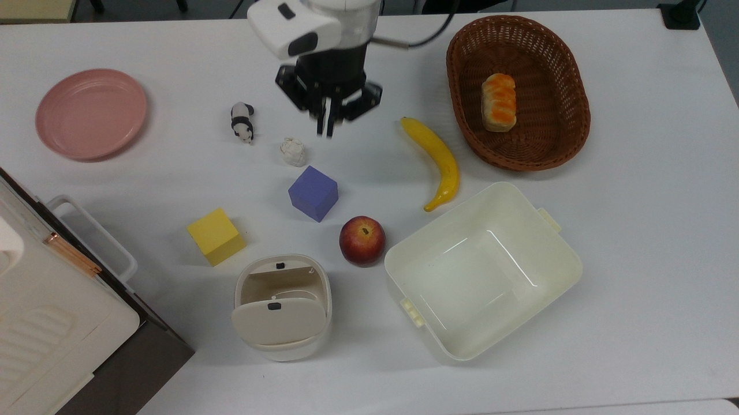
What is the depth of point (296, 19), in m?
0.481
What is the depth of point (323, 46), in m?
0.504
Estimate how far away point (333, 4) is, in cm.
47.0
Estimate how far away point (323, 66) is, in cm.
54.6
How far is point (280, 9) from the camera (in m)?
0.488
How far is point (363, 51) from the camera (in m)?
0.550
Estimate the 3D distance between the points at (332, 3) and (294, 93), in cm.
17.1
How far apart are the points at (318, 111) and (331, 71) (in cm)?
9.9
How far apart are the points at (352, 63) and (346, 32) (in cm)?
5.2
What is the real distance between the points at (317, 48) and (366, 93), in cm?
12.1
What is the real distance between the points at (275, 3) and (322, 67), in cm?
8.3
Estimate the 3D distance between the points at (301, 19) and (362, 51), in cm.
8.8
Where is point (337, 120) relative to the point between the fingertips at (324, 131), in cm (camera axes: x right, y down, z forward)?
2.0, -0.8, -4.2
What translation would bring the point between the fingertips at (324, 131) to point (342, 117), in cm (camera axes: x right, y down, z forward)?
2.6, -1.2, -4.0
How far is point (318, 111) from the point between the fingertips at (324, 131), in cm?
5.2
